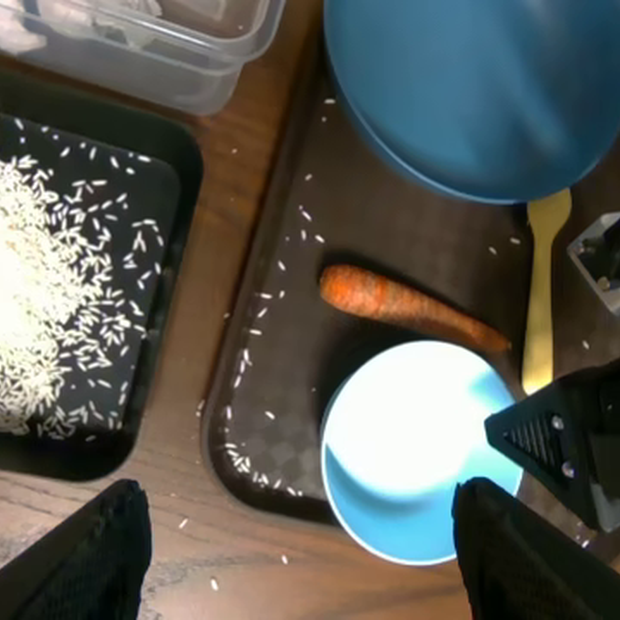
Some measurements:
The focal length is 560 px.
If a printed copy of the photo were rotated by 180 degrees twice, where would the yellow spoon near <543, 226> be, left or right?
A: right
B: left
A
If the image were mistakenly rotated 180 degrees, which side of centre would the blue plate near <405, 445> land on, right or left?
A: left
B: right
A
